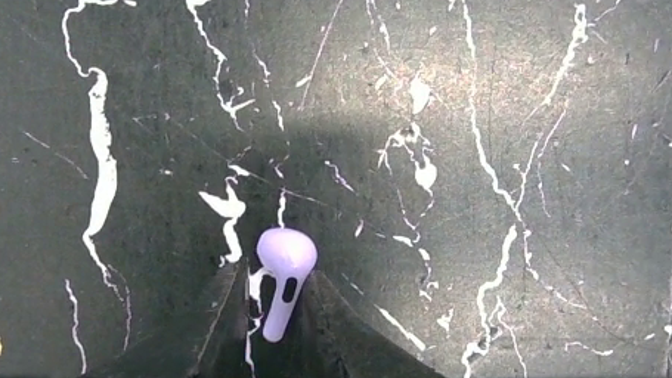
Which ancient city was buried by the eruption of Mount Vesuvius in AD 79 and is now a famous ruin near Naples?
The city was Pompeii.
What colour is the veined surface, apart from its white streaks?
The surface is a dark greenish grey.
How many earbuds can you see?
I can see one earbud.
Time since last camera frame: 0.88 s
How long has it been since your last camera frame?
It has been 0.88 s since my last camera frame.
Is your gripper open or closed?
My gripper looks closed, or nearly so, with its fingertips close together around the stem of the object.
How far does the hand need to go straight ahead to be even with the lavender earbud at (284,266)? Use meters.
0.008m
